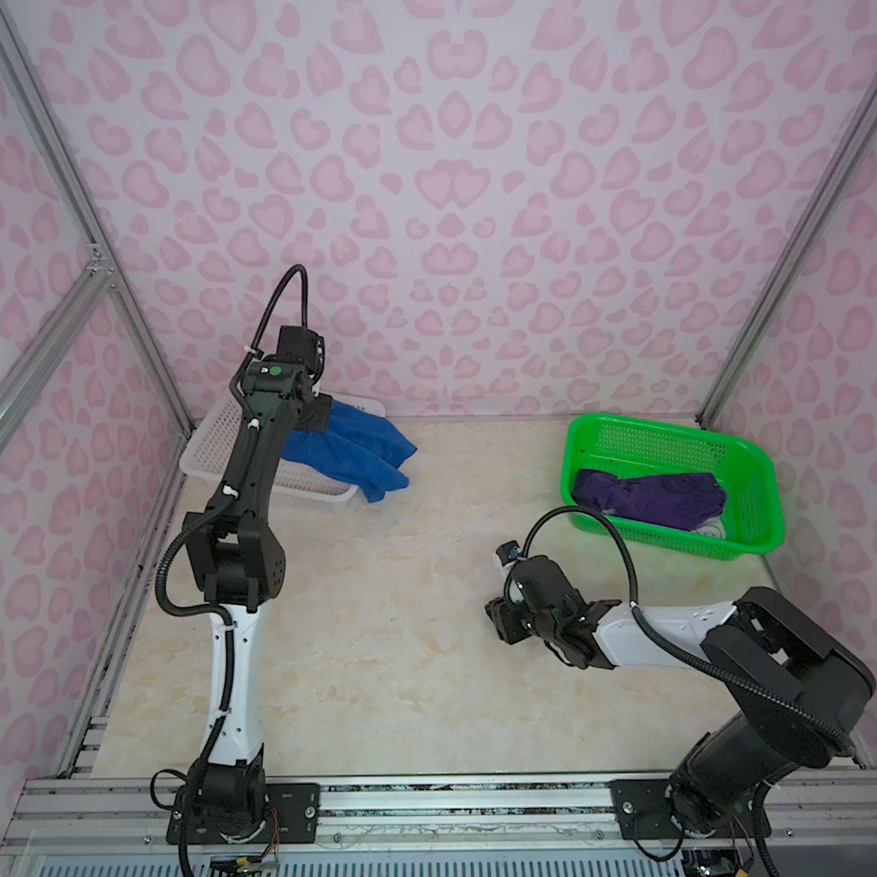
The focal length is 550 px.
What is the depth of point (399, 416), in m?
1.242
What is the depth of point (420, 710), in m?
0.841
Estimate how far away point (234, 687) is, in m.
0.647
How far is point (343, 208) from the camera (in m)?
0.915
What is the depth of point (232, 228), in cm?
93.6
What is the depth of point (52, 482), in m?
0.846
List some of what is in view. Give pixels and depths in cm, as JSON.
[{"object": "left diagonal aluminium strut", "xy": [85, 289], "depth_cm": 88.1}]
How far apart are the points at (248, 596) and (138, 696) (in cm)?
38.4
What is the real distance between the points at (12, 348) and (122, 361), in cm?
26.0
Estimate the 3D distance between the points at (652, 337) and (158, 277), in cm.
95.6
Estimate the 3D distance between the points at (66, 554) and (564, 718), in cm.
82.9
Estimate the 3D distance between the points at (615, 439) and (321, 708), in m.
0.756
